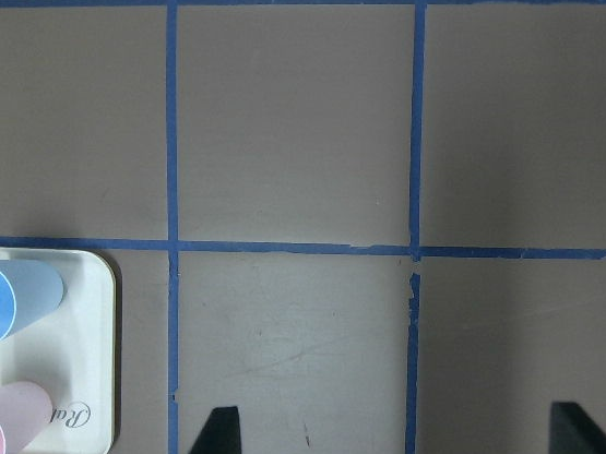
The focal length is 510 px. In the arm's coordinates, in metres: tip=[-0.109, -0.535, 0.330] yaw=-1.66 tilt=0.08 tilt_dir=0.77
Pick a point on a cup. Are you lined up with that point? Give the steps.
Cup: pixel (30, 283)
Where the gripper would land: (385, 272)
Offset right in the picture ≈ -0.323 m
Offset up in the picture ≈ -0.002 m
Picture right, in the arm's axes = (cos(yaw), sin(yaw)) = (cos(-1.66), sin(-1.66)) = (-0.089, -0.996)
Picture up, in the arm's axes = (-sin(yaw), cos(yaw)) = (0.996, -0.089)
Move = offset right * picture right + offset up * picture up = -0.323 * (-0.089, -0.996) + (-0.002) * (0.996, -0.089) = (0.027, 0.322) m
Goal = tip + move = (-0.109, -0.535) + (0.027, 0.322) = (-0.082, -0.213) m
Length of the move = sqrt(0.027^2 + 0.322^2) = 0.323 m
Lined up (within 0.02 m)? 0.323 >= 0.02, so no
